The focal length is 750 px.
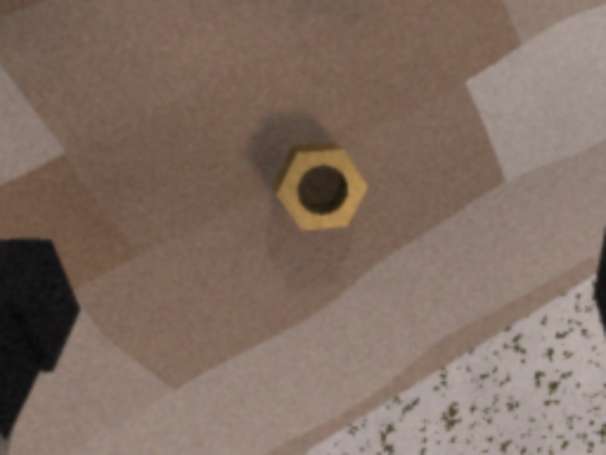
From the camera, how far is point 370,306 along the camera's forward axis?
0.204m

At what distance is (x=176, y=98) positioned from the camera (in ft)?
0.594

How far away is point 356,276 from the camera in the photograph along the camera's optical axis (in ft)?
0.659

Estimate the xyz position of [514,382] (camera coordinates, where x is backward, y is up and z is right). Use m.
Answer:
(-0.219, -0.047, 0.064)

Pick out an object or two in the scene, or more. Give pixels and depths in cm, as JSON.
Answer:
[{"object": "nut", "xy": [337, 202], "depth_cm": 18.8}]

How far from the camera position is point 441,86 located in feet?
0.618

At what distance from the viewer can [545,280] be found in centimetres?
21.0

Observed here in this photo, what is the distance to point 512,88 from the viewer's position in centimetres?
19.1

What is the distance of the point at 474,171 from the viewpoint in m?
0.197

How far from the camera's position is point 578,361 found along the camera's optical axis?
22.0 centimetres

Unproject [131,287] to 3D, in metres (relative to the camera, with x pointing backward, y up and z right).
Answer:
(-0.193, -0.015, -0.041)
